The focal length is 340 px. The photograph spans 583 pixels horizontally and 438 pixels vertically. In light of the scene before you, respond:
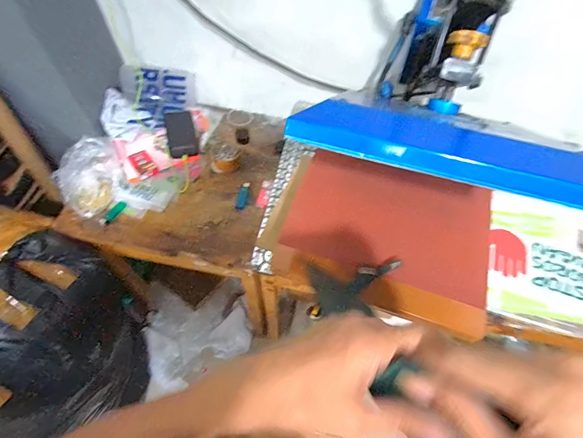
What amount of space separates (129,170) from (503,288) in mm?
985

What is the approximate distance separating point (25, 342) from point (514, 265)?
1105 mm

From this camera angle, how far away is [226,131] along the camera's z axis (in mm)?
1046

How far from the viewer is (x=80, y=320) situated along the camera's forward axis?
31.99 inches

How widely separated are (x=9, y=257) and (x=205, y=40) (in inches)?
29.72

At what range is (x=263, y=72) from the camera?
1017 mm

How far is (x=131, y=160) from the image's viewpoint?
95.8cm

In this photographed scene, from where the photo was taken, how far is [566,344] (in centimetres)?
68.9

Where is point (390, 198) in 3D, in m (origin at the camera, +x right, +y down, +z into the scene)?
(0.210, -0.044, 0.721)

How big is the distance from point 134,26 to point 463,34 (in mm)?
916

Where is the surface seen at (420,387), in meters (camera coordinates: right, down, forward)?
(0.072, 0.094, 0.189)

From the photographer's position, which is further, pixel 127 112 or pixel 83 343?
pixel 127 112

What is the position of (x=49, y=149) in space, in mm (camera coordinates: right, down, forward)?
(-956, -275, 1337)

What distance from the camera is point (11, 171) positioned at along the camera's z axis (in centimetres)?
122.6

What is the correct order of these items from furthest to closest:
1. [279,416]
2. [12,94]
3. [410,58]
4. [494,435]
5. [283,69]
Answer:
[12,94]
[283,69]
[410,58]
[279,416]
[494,435]

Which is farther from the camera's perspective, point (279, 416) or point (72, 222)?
point (72, 222)

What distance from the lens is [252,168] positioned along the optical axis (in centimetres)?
97.3

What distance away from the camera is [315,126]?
16.35 inches

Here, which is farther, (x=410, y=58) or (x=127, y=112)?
(x=127, y=112)

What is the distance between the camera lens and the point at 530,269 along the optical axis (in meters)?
0.768

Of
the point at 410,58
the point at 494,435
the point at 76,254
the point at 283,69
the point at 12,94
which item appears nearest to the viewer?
the point at 494,435

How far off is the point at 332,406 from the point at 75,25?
1.447 m

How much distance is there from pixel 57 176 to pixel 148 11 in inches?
20.85
